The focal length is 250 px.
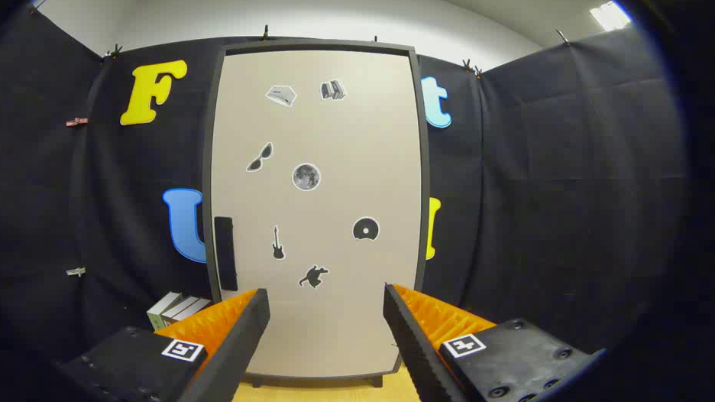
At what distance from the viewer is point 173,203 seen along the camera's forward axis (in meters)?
0.733

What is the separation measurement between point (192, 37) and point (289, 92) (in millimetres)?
996

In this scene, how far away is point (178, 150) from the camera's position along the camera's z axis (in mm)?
726

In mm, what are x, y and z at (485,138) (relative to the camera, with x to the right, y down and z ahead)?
(518, -269, 881)

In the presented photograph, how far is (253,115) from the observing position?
34.4 centimetres

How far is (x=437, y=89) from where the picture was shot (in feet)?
3.062

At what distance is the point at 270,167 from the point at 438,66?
0.998 meters

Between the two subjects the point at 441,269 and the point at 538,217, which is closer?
the point at 538,217

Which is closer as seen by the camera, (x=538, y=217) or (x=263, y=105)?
(x=263, y=105)

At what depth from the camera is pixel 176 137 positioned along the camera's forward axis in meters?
0.719

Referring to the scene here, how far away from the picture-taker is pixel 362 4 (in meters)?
0.889

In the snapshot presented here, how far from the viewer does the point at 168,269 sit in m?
0.725

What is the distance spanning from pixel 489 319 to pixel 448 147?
828mm

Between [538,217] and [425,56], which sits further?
[425,56]

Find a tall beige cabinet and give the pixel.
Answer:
(319, 203)

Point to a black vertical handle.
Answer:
(224,253)

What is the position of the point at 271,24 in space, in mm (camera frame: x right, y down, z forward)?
(-359, -906, 807)

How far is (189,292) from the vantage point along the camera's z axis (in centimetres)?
74.7

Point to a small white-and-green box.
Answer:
[176,309]

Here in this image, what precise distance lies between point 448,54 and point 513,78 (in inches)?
17.29
